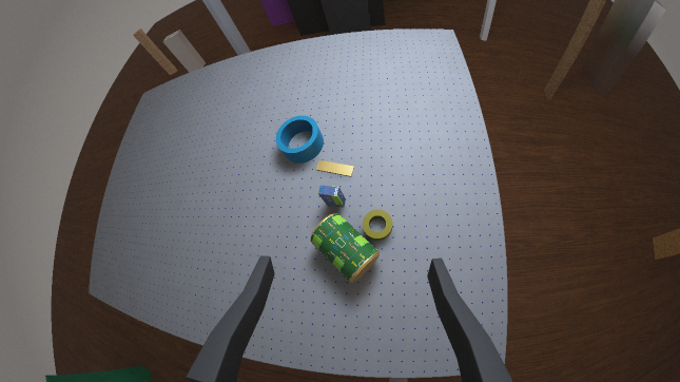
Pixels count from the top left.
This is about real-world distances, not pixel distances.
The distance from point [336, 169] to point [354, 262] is 21.9 centimeters.
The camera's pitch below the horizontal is 66°.
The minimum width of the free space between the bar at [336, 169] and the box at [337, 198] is 5.0 centimeters.
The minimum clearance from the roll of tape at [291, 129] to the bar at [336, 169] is 1.5 centimeters.
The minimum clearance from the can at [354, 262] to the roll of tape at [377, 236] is 1.2 centimeters.
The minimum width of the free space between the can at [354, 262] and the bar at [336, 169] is 9.7 centimeters.
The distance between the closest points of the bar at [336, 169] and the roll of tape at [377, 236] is 9.2 centimeters.
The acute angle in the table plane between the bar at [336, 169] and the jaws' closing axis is 15°.
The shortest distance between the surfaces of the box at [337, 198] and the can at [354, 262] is 2.4 centimeters.
